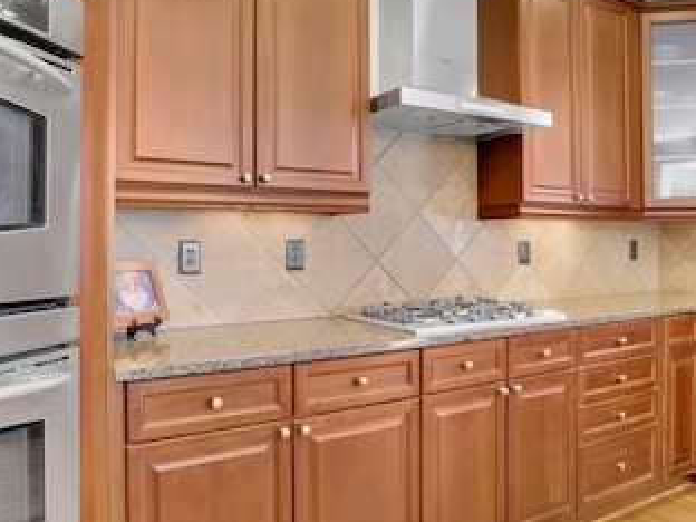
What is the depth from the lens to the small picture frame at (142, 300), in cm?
206.2
